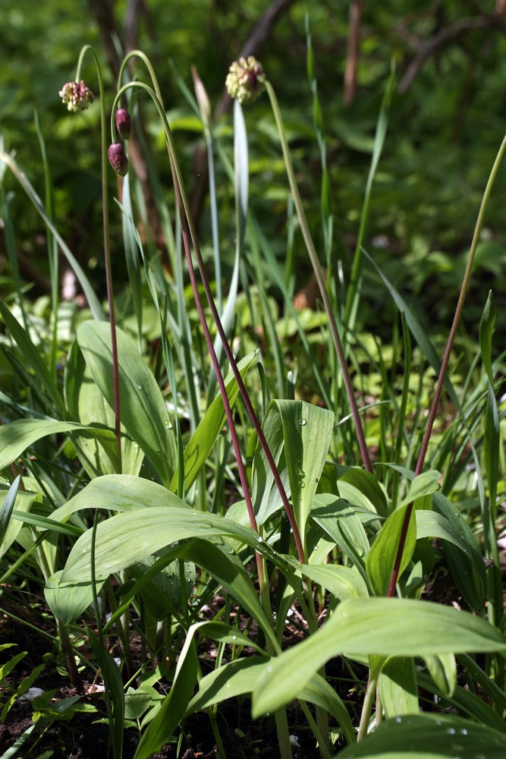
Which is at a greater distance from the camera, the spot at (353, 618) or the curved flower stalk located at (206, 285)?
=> curved flower stalk located at (206, 285)
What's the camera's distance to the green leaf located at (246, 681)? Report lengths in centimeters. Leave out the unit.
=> 54.2
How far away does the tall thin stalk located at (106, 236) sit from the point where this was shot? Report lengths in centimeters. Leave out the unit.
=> 65.6
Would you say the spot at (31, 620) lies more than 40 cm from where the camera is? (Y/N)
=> Y.
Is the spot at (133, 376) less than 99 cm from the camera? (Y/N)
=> Y.
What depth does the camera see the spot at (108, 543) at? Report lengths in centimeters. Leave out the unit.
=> 55.5
